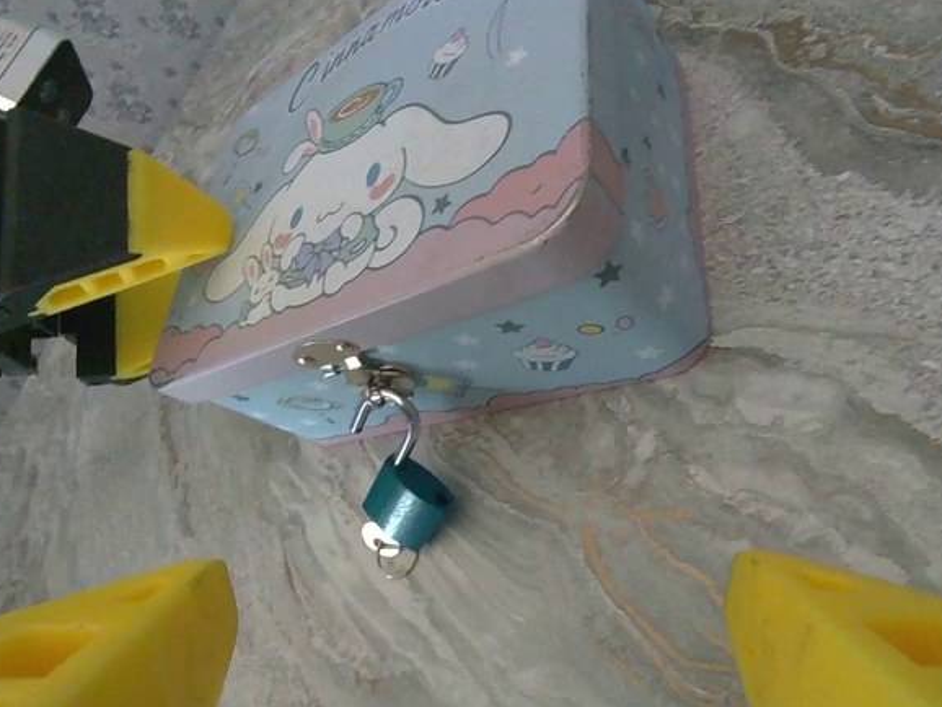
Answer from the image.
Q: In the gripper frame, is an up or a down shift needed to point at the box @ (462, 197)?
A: up
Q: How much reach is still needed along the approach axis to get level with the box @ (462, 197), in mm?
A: 76 mm
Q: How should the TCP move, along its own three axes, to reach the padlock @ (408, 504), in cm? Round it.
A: left: 2 cm, down: 5 cm and forward: 8 cm
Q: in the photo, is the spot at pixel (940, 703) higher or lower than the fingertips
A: lower
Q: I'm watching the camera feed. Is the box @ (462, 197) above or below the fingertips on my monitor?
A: above
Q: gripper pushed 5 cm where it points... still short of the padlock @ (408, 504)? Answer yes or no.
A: yes
